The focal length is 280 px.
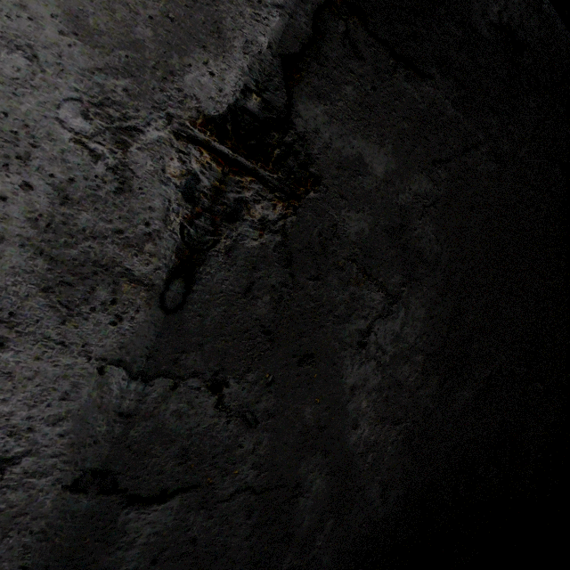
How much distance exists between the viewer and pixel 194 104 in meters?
1.45

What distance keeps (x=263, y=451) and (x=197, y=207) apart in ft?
4.62

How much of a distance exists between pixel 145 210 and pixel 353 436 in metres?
1.87

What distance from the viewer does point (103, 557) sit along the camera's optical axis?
4.37 feet

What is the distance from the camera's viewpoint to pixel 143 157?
1357mm

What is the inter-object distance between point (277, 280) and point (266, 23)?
1.43 metres

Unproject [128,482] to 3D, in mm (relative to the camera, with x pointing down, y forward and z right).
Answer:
(947, 1368, -750)

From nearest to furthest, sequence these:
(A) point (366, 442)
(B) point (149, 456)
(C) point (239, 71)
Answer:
(B) point (149, 456), (C) point (239, 71), (A) point (366, 442)

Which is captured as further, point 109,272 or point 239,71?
point 239,71

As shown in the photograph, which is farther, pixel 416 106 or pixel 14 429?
pixel 416 106

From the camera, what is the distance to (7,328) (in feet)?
3.84

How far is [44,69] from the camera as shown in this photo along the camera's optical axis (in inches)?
47.1

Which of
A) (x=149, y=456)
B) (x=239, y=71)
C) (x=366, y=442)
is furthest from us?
(x=366, y=442)

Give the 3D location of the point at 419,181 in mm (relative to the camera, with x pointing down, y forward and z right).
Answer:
(-768, 2109, 992)

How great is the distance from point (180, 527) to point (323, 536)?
95 centimetres

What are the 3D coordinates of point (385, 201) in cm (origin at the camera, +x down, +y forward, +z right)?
(-58, 198, 70)

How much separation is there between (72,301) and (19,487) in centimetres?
80

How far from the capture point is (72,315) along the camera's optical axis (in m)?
1.26

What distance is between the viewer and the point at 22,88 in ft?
3.83

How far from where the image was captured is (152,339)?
1395 millimetres

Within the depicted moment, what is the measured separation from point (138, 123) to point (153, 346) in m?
1.07

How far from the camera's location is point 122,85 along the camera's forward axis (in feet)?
4.31

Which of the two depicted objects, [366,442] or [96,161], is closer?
[96,161]
